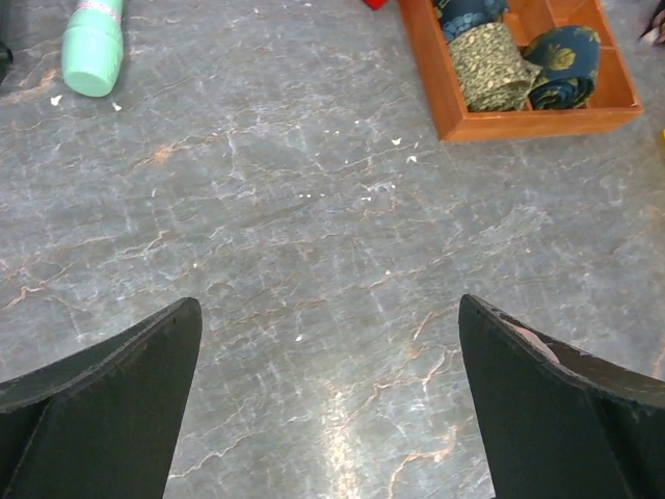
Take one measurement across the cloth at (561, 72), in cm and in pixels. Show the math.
True size ≈ 8.1 cm
Edges: (560, 27), (563, 108)
Size in the image = √((563 − 560)² + (108 − 27)²) = 81 px
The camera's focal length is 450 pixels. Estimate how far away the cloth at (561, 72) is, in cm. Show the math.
Distance = focal length × true size / size in the image = 450 × 8.1 / 81 = 45.0 cm
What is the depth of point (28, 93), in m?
0.371
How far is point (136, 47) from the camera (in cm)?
41.1
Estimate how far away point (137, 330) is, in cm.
11.2
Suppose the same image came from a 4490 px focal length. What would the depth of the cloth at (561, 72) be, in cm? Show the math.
Distance = focal length × true size / size in the image = 4490 × 8.1 / 81 = 449.0 cm
